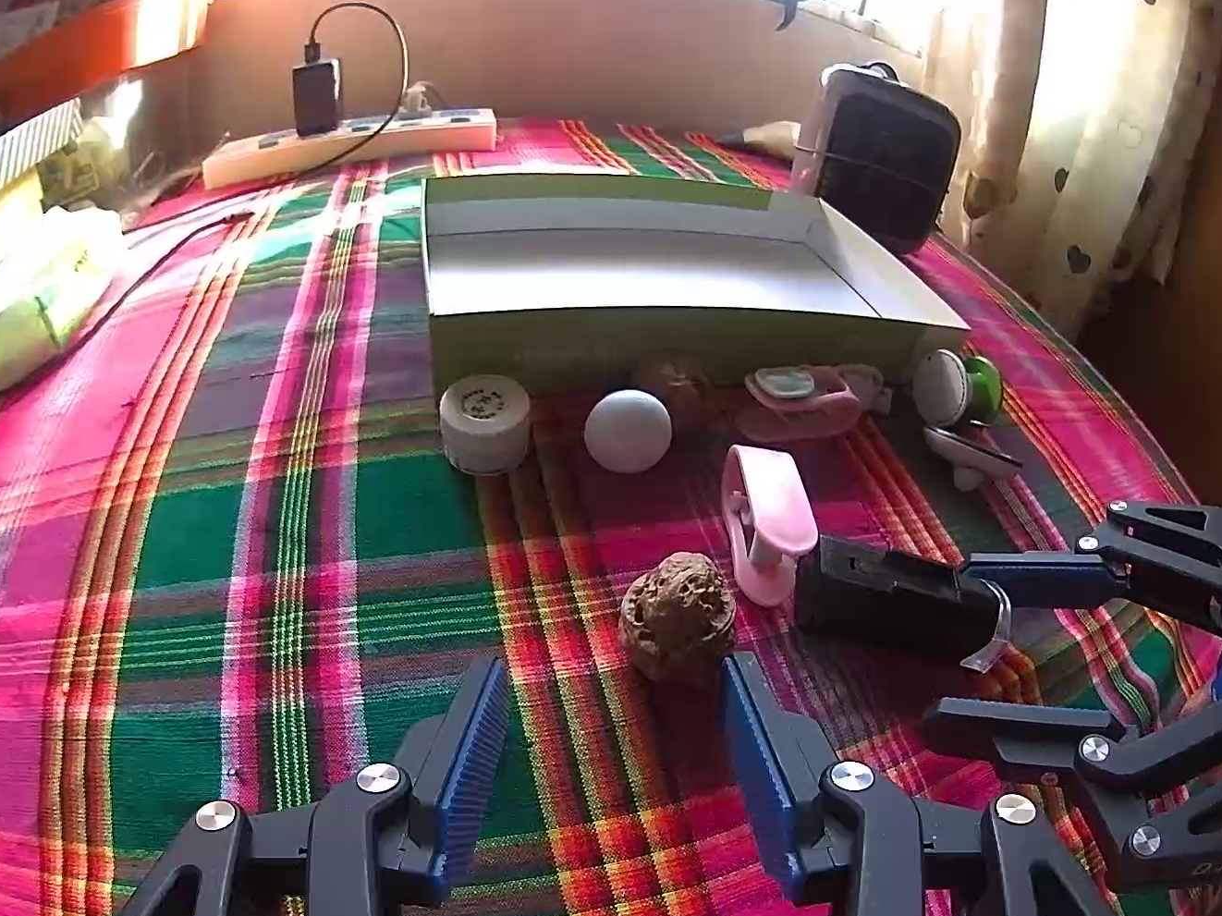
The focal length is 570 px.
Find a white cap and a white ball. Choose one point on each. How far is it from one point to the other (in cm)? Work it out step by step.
White cap: at (484, 424), depth ≈ 15.6 cm
White ball: at (628, 432), depth ≈ 16.3 cm
Offset across the image ≈ 4.0 cm
Depth offset = 16.3 − 15.6 = 0.7 cm
Total distance = √(offset across the image² + depth offset²) = √(4.0² + 0.7²) = 4.1 cm
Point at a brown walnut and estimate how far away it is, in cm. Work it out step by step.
Location: (678, 603)
Edges: (671, 681), (683, 551)
Size in pixels = √((683 − 671)² + (681 − 551)²) = 131 px
Physical size ≈ 2.9 cm
Depth = focal length × physical size / size in pixels = 570 × 2.9 / 131 = 12.6 cm
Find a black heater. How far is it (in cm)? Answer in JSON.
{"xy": [885, 150], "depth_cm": 29.5}
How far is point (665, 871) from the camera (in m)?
0.106
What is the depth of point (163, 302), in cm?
21.2
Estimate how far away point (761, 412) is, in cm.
18.9
